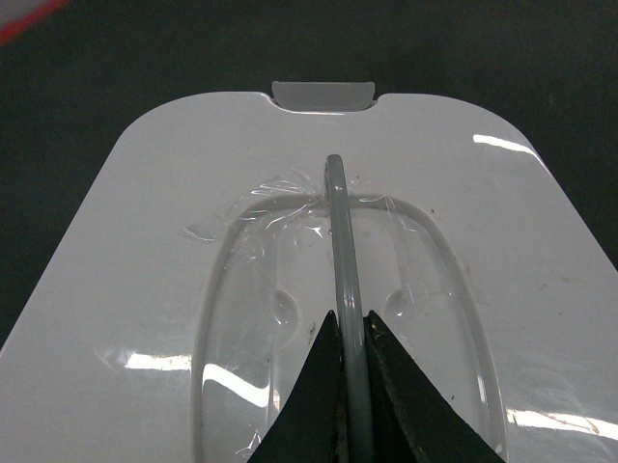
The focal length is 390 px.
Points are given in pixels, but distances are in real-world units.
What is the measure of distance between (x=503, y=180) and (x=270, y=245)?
0.110m

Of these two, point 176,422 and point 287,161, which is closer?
point 176,422

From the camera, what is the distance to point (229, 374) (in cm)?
11.8

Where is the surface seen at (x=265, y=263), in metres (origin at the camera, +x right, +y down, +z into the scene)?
(-0.019, 0.008, 0.146)

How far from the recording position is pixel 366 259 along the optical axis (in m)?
0.148

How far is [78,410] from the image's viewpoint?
0.112 m

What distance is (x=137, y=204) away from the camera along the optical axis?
165 mm

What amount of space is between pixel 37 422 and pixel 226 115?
15.7cm

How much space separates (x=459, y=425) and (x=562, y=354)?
0.082 meters

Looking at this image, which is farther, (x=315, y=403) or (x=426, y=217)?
(x=426, y=217)

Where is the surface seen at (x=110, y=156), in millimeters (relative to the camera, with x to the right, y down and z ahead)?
(-100, -41, 189)

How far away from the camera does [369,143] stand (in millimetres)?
192

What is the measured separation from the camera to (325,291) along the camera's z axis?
0.454 feet

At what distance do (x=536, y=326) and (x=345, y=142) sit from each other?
4.56 inches

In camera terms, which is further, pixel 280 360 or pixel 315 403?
pixel 280 360

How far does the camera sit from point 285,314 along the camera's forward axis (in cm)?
13.2

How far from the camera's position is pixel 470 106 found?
0.708ft

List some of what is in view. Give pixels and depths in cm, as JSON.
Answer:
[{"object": "lid", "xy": [144, 241], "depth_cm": 15.1}]
